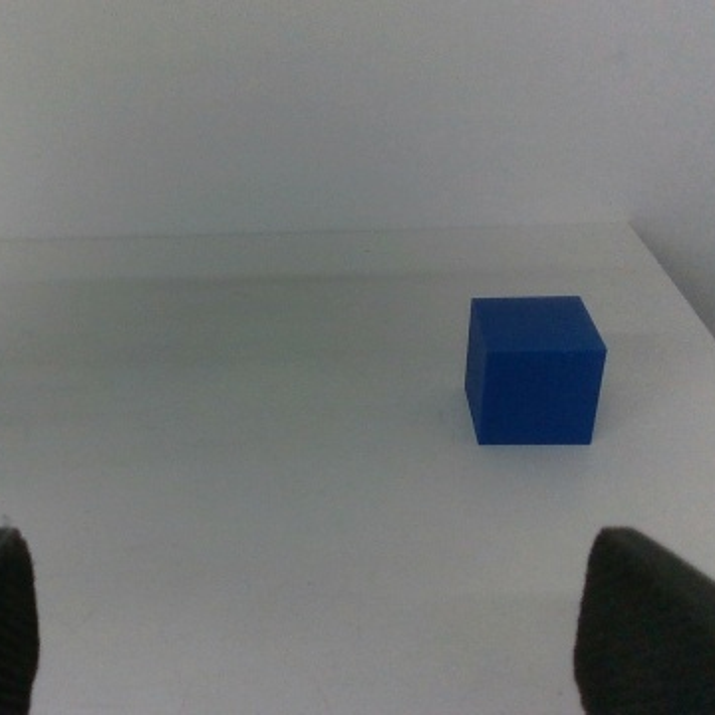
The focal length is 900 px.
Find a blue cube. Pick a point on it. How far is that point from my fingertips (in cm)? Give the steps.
Where the fingertips would meet: at (310, 595), depth: about 11.9 cm
Blue cube: at (535, 346), depth: about 39.0 cm
Ahead = object depth - fingertip depth = 39.0 - 11.9 = 27.1 cm
Right of the fingertips: about 11.2 cm
Down from the fingertips: about -3.6 cm
Straight-line distance = sqrt(ahead^2 + right^2 + down^2) = sqrt(27.1^2 + 11.2^2 + (-3.6)^2) = 29.5 cm
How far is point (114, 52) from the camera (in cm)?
58.5
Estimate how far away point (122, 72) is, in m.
0.59
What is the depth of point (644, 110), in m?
0.59
